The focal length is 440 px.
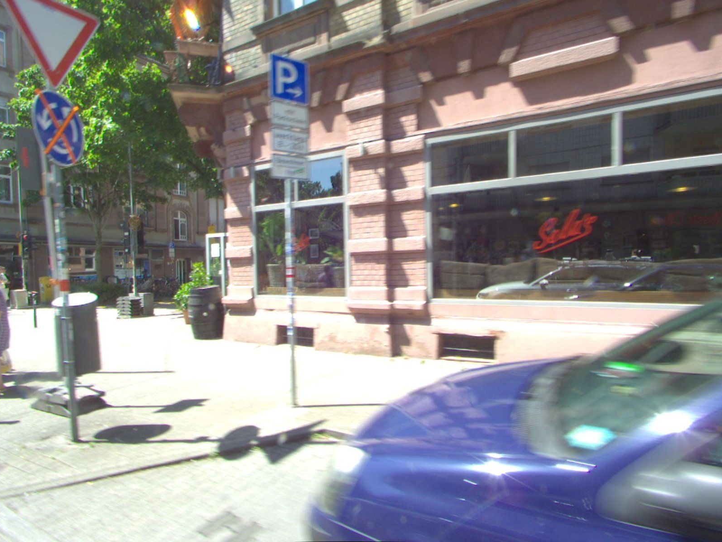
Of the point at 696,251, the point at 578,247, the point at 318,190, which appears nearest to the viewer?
the point at 696,251

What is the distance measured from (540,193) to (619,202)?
13.8 ft

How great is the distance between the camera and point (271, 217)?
8.60 m

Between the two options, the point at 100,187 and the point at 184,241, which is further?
the point at 184,241

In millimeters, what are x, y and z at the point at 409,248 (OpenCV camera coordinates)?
(716, -315, 6503)

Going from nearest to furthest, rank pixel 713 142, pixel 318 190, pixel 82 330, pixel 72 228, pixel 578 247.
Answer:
1. pixel 82 330
2. pixel 713 142
3. pixel 578 247
4. pixel 318 190
5. pixel 72 228

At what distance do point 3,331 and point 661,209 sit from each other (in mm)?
11874

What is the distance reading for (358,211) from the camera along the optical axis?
6841 millimetres

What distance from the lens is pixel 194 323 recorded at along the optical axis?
8.43 m

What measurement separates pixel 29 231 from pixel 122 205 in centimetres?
520

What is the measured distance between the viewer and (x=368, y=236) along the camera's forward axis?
677cm

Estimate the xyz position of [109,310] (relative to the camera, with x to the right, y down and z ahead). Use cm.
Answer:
(-1013, 155, 1755)

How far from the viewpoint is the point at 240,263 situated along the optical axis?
26.8ft

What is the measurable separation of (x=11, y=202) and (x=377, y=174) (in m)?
26.1

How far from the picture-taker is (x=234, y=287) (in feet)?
26.9

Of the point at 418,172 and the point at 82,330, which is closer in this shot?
the point at 82,330

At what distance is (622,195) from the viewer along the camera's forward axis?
390 inches

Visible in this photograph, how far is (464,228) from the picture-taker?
37.7ft

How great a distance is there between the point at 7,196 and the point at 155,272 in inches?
374

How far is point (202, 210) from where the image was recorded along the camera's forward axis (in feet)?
114

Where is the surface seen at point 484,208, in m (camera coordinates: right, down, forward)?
(3.16, -1.54, 11.43)

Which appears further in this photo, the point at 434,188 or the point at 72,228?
the point at 72,228

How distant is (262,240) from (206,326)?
78.4 inches
